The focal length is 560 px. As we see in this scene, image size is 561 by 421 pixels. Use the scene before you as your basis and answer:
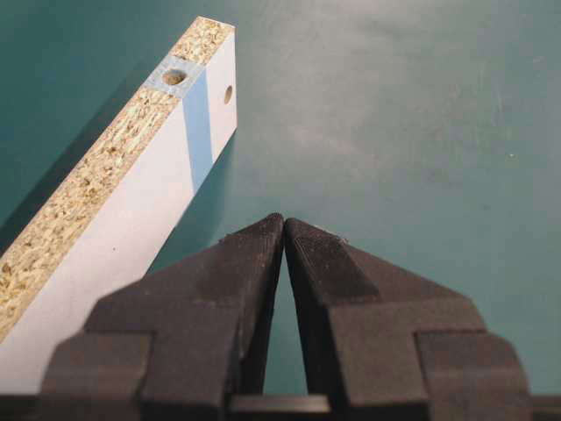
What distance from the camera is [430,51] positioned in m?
0.284

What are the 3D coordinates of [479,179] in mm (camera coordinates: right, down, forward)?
(90, -12, 239)

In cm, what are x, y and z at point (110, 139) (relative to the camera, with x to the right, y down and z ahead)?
(-4.9, -2.1, 17.0)

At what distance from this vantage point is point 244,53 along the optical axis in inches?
10.86

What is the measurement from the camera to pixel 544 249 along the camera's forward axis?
8.66 inches

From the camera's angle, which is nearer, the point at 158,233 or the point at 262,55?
the point at 158,233

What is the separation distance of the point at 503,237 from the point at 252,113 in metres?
0.119

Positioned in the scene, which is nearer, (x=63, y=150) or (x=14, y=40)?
(x=63, y=150)

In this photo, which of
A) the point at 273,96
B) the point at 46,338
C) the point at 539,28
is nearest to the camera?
the point at 46,338

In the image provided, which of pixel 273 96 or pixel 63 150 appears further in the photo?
pixel 273 96

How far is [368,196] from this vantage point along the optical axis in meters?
0.231

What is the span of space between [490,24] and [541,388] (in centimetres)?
19.9

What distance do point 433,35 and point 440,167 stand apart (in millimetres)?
89

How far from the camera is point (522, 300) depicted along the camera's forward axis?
0.207m

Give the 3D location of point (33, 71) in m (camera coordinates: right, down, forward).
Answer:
(-0.112, -0.064, 0.262)

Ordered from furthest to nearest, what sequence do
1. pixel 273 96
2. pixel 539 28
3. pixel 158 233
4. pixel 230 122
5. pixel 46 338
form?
pixel 539 28
pixel 273 96
pixel 230 122
pixel 158 233
pixel 46 338

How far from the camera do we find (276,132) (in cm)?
24.8

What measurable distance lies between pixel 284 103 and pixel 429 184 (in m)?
0.075

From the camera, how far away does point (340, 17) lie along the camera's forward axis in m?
0.297

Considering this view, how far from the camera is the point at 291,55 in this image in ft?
0.909

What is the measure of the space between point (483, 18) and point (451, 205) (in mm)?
132

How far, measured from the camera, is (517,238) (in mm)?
223

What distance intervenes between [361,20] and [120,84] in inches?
5.15
